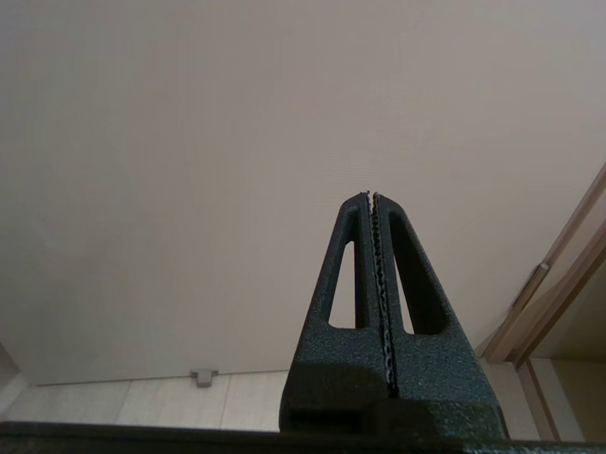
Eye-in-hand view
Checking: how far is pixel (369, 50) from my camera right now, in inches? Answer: 17 inches
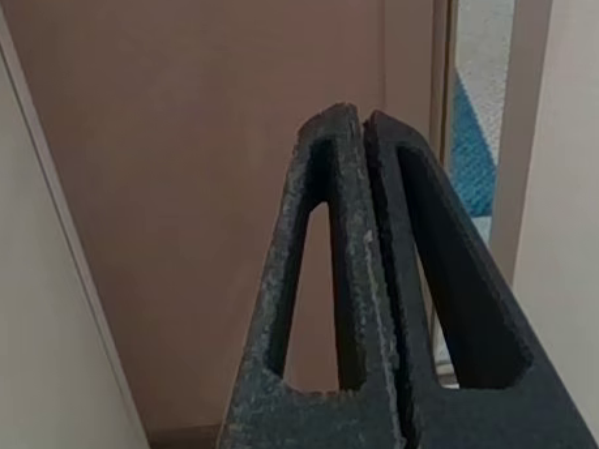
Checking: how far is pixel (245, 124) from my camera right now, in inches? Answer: 27 inches
